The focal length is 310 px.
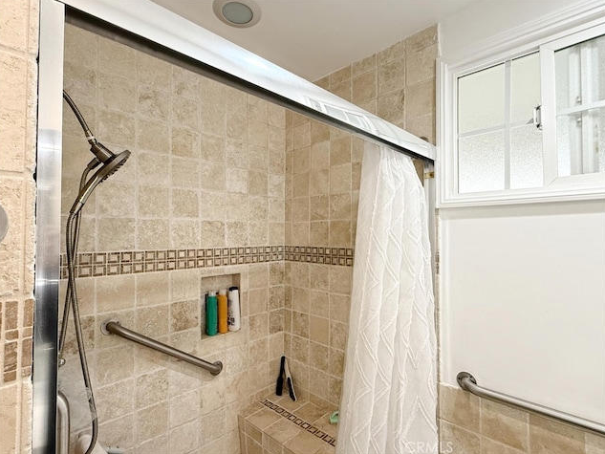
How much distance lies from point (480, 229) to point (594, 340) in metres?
0.47

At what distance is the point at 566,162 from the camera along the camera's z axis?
1.04 meters

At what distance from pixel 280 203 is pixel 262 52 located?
0.80 metres

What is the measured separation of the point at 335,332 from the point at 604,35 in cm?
155

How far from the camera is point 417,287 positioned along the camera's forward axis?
3.55ft

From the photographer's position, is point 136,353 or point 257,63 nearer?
point 257,63

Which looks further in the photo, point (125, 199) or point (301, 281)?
point (301, 281)

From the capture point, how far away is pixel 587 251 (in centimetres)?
97

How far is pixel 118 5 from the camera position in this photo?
0.48 metres

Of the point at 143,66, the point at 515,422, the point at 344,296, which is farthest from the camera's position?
the point at 344,296

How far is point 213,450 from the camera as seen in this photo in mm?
1497

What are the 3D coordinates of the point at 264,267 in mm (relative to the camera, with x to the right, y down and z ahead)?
(-217, 228, 1749)

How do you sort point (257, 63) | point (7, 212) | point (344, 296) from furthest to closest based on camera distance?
point (344, 296) > point (257, 63) > point (7, 212)

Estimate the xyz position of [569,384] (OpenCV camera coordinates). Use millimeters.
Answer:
(859, 508, 991)

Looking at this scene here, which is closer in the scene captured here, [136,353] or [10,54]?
[10,54]

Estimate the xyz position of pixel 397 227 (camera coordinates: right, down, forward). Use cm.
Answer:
(33, 0, 106)

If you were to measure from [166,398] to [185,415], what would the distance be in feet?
0.45

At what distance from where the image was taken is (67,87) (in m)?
1.12

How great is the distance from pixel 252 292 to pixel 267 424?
0.65m

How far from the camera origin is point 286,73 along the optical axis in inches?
28.9

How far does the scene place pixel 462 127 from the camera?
50.2 inches

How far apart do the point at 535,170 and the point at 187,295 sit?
1.49m

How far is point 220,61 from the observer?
0.61 meters
